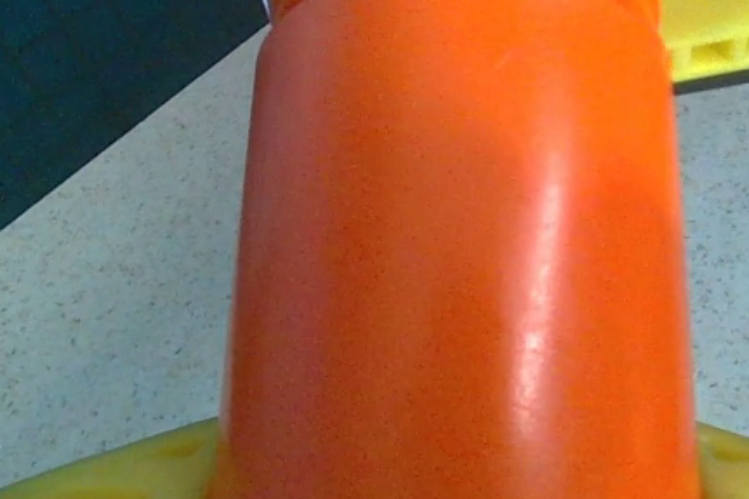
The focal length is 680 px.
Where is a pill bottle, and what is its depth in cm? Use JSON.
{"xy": [457, 226], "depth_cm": 5.9}
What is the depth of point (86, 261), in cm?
41.4
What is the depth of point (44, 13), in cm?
42.4
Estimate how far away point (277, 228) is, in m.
0.065
